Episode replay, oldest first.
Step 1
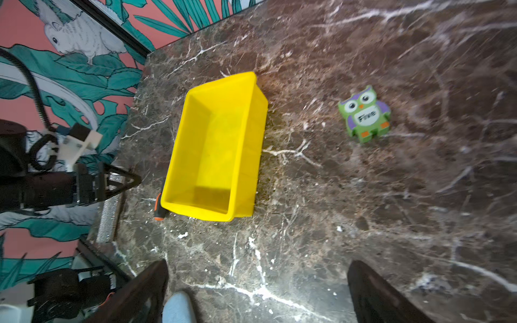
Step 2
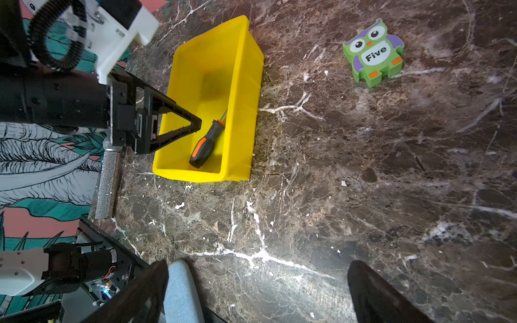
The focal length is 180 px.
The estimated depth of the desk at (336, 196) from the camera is 23.5 cm.
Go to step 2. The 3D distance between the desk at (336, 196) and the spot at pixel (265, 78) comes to 22.1 cm.
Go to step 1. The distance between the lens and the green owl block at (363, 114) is 25.9 cm.
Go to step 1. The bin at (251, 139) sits 31.2 cm from the camera.
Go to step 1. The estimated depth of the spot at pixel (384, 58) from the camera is 28.0 cm.
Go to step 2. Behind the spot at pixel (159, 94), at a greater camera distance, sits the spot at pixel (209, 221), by 11.5 cm.
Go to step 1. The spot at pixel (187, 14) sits 58.3 cm from the camera.
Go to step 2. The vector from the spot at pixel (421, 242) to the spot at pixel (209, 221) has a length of 29.9 cm.
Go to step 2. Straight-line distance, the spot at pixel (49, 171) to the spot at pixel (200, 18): 66.0 cm.
